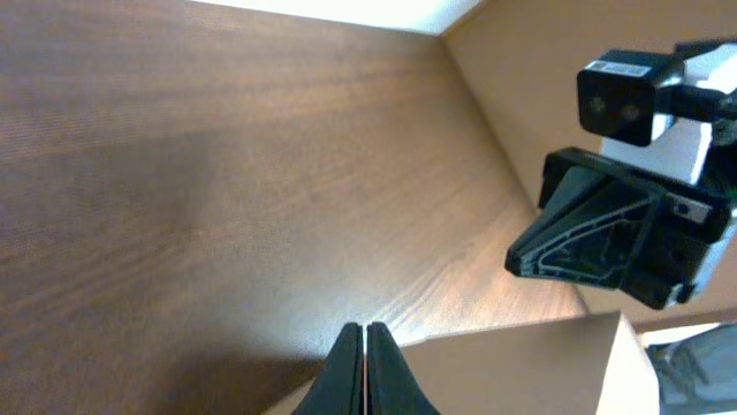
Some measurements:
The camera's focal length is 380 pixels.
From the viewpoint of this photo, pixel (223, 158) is 34.3 cm away.
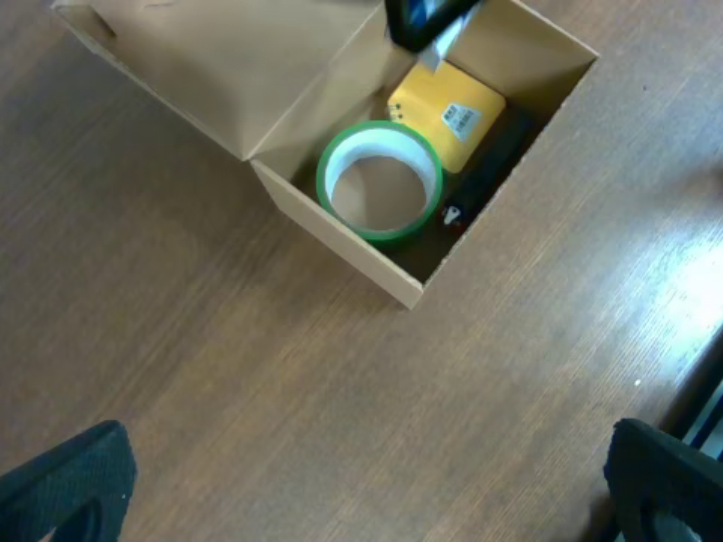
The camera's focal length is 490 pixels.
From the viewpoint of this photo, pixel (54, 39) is 43.3 cm away.
